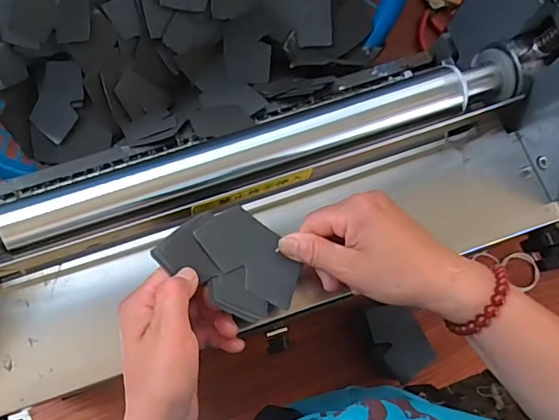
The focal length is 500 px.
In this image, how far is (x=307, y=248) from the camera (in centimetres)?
36.0

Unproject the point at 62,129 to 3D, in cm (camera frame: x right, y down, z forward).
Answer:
(-23.3, -8.5, 52.1)

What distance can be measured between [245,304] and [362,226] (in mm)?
97

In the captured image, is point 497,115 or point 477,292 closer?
point 477,292

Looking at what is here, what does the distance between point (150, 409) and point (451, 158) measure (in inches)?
12.84

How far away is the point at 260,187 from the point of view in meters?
0.396

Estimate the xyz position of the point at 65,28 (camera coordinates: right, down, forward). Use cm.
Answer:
(-21.7, -18.1, 50.0)

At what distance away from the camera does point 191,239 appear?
13.57 inches

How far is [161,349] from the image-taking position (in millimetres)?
289

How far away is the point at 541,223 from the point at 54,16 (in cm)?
50.2

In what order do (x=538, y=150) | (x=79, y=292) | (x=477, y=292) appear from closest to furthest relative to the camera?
(x=477, y=292) < (x=79, y=292) < (x=538, y=150)

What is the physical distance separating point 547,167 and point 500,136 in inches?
1.86

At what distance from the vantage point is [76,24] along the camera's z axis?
497mm

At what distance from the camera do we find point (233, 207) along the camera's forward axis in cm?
37.8

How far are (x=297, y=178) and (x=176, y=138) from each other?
0.467ft

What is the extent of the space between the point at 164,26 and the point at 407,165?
0.953 ft

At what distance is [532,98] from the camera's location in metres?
0.449

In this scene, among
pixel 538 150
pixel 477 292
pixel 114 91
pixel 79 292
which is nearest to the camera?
pixel 477 292

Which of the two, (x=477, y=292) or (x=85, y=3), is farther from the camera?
(x=85, y=3)

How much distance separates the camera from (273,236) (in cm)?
37.3

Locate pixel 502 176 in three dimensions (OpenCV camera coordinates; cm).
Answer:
(19.2, -2.7, 46.5)

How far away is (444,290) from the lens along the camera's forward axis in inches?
12.77

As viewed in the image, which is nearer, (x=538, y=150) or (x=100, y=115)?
(x=538, y=150)
